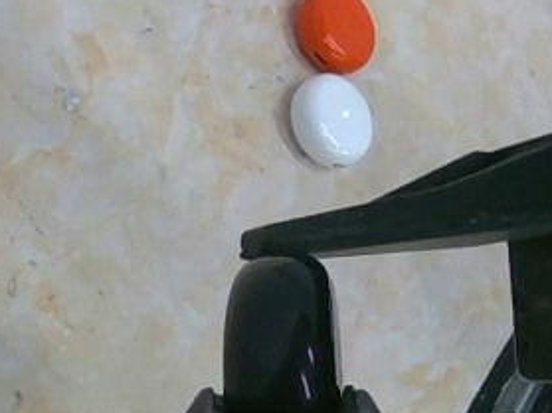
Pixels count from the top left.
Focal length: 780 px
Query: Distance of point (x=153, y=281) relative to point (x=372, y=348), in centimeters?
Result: 13.4 cm
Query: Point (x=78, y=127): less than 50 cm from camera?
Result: yes
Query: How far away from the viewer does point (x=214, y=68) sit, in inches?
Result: 15.4 in
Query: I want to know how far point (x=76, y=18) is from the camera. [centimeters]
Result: 35.1 cm
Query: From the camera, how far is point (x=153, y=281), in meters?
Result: 0.338 m
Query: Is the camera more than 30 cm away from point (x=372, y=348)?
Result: yes
